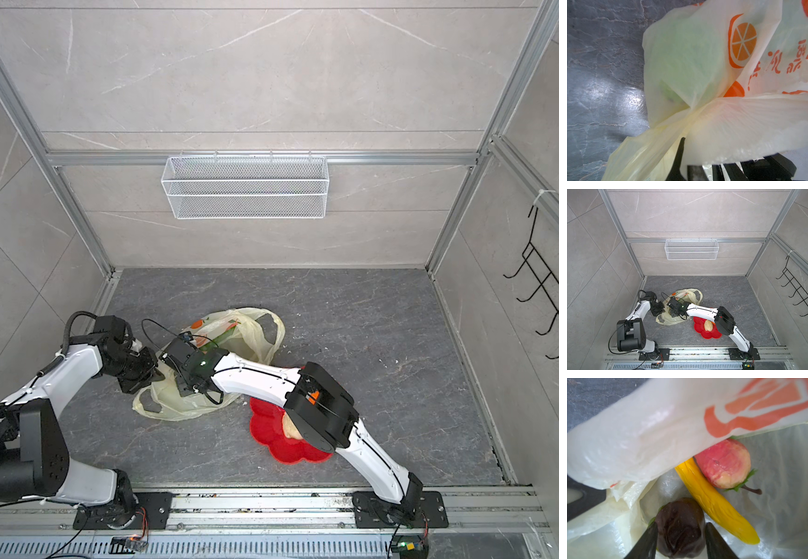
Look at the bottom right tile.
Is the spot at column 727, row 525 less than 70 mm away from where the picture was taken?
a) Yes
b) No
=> b) No
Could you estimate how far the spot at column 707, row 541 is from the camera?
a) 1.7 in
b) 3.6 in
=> b) 3.6 in
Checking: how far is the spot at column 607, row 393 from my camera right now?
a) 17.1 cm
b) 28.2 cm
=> a) 17.1 cm
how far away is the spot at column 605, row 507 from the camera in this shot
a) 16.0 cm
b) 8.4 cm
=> b) 8.4 cm
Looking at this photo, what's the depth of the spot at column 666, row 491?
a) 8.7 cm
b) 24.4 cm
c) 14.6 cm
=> c) 14.6 cm
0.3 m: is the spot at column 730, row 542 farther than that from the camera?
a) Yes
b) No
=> b) No
